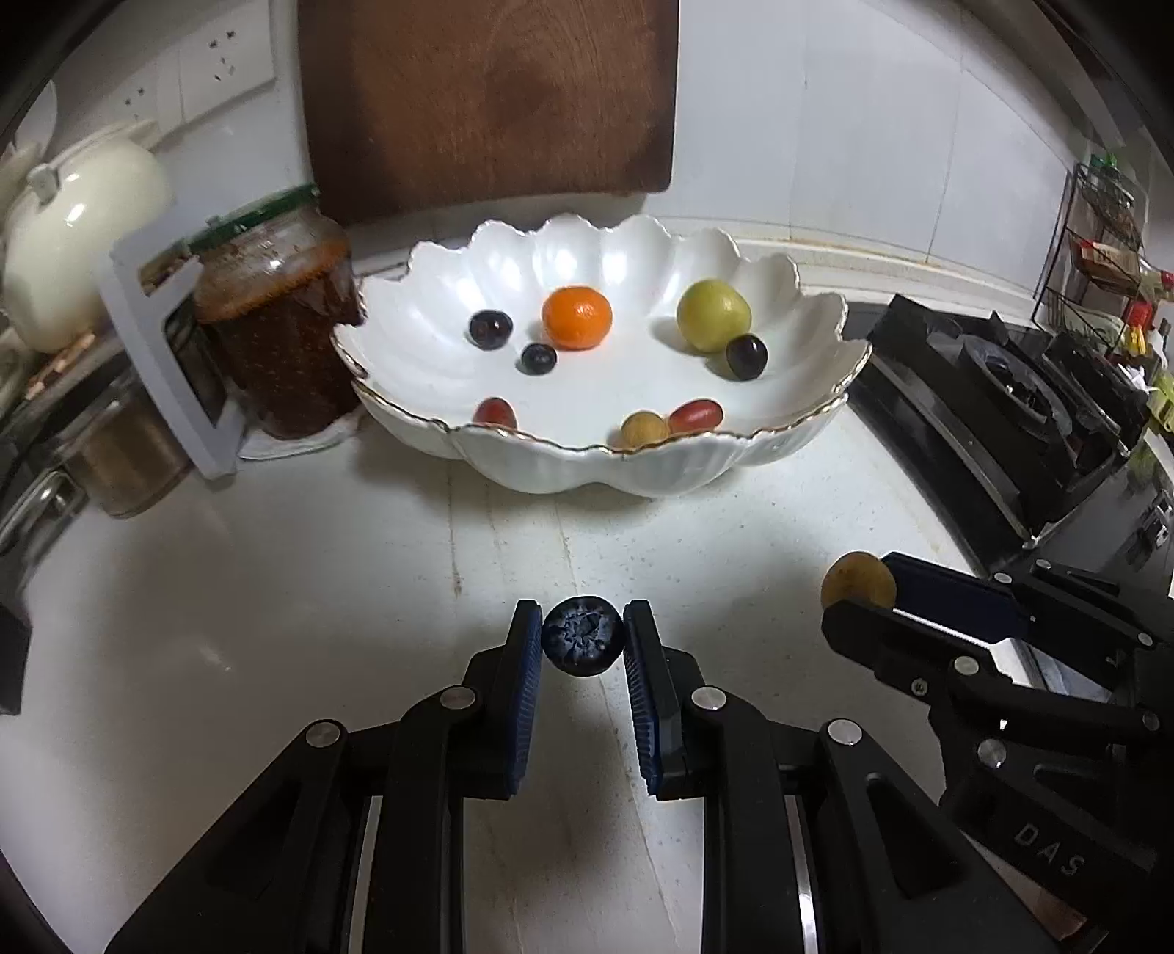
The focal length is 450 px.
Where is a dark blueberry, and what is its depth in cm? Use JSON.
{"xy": [585, 634], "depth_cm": 11.3}
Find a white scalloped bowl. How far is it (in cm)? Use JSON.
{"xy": [413, 359], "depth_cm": 24.1}
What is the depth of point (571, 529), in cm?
19.9
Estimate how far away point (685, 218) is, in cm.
34.1
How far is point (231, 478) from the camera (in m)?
0.225
